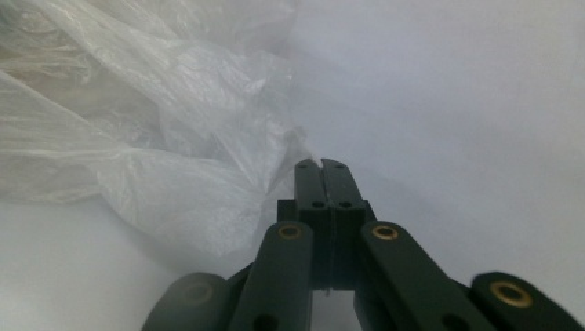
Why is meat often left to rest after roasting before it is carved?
Resting lets the meat hold on to more of its juices when it is cut.
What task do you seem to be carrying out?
I seem to be picking up or moving a crumpled piece of clear plastic.
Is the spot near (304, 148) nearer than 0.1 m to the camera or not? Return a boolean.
False
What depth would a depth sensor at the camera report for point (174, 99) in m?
0.131 m.
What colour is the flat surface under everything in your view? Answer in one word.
White
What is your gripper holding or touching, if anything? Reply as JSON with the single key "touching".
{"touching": "edge of the clear plastic bag"}
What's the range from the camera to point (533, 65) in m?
Looks like 0.168 m.
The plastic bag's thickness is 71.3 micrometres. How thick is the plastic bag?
The plastic bag is 71.3 micrometres thick.
